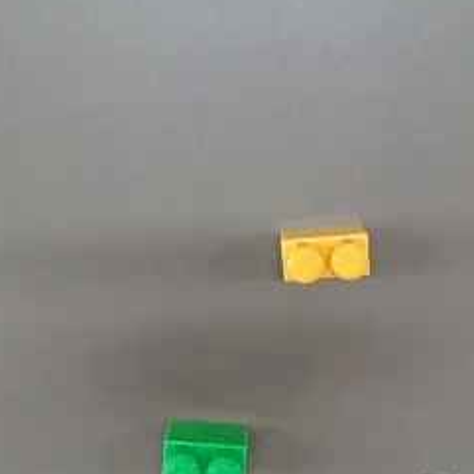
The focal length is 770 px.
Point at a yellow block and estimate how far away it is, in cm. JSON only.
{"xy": [315, 254], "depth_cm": 53.9}
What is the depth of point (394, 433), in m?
0.608
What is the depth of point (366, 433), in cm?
60.8
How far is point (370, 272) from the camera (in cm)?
58.6
